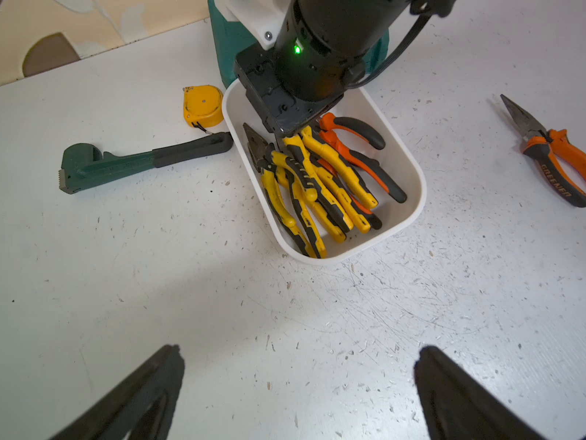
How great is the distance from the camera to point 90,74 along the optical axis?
415 millimetres

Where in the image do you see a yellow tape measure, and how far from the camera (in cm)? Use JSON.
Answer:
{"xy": [203, 107], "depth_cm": 35.1}

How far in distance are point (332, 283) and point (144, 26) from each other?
53.2 centimetres

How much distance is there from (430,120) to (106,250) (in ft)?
1.51

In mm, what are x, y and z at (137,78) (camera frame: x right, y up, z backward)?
(-252, 216, -406)

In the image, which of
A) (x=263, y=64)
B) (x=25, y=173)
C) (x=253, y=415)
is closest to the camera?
(x=263, y=64)

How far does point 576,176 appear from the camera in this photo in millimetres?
300

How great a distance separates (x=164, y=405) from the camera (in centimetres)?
8.5

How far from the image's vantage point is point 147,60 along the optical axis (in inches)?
16.49

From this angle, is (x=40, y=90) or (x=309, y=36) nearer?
(x=309, y=36)

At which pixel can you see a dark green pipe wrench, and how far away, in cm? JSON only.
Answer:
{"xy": [140, 160], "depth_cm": 33.4}

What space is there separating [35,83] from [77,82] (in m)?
0.07

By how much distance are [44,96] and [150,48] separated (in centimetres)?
17.9

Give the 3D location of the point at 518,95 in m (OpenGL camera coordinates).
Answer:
(0.334, 0.172, -0.349)

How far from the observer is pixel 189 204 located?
0.32 metres

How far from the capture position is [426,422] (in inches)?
3.45

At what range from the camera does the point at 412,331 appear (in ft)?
0.84

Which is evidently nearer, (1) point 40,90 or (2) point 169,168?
(2) point 169,168

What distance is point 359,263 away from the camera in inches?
11.16
